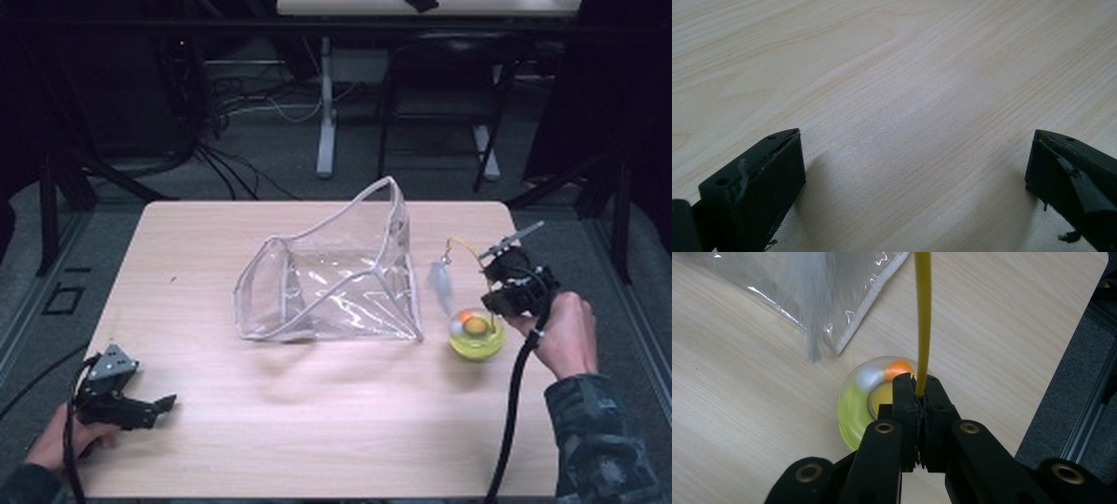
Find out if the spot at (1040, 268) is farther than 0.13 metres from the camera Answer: yep
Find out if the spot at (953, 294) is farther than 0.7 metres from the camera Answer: nope
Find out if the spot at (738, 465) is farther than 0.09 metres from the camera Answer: yep
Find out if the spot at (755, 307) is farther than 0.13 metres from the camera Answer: yep
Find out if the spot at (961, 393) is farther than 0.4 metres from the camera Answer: nope
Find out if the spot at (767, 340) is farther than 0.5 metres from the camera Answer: nope
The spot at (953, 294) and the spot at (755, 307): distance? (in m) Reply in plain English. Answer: Close to 0.227 metres.
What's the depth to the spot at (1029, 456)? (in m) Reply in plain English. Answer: The camera is 0.912 metres from the spot at (1029, 456).
